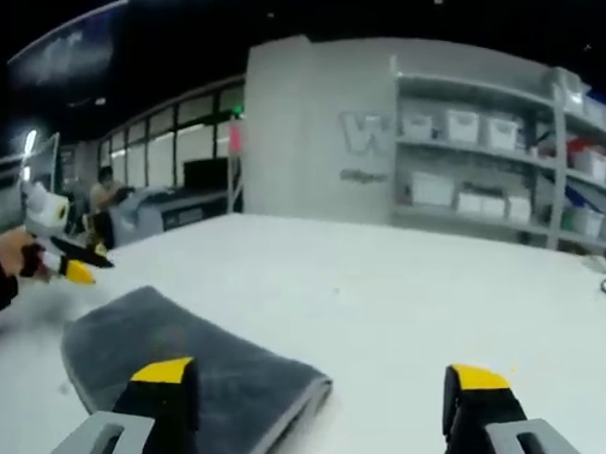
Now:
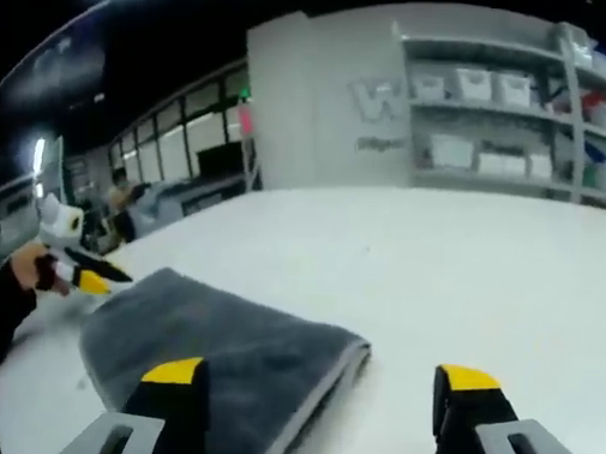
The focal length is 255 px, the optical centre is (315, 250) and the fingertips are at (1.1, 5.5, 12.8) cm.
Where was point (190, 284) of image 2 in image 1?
[170, 306]
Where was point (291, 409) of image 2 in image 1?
[262, 429]
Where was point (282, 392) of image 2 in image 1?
[254, 415]
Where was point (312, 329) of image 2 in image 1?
[282, 364]
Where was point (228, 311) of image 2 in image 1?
[206, 338]
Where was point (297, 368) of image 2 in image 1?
[267, 396]
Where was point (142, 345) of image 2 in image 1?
[125, 361]
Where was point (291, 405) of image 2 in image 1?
[262, 426]
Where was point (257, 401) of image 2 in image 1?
[232, 422]
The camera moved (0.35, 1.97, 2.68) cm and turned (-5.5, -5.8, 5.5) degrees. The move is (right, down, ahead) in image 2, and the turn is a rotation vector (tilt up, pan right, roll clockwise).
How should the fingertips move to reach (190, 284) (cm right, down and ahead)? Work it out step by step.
Same point in image 1: (170, 306)
Lens distortion: too large to triangulate
Depth ≈ 29.7 cm
Right of the camera ≈ -16.1 cm
Down from the camera ≈ 4.3 cm
Offset = (right, down, depth) - fingertips = (-16.1, 4.3, 29.7) - (1.1, 5.5, 12.8) = (-17.2, -1.2, 16.9) cm
Would closing now pinch that exact spot? no
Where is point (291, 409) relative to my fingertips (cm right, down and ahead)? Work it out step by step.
Same point in image 1: (262, 429)
Lens distortion: too large to triangulate
Depth ≈ 13.3 cm
Right of the camera ≈ -1.5 cm
Down from the camera ≈ 9.7 cm
Offset = (right, down, depth) - fingertips = (-1.5, 9.7, 13.3) - (1.1, 5.5, 12.8) = (-2.6, 4.2, 0.5) cm
Would closing now pinch that exact spot? no
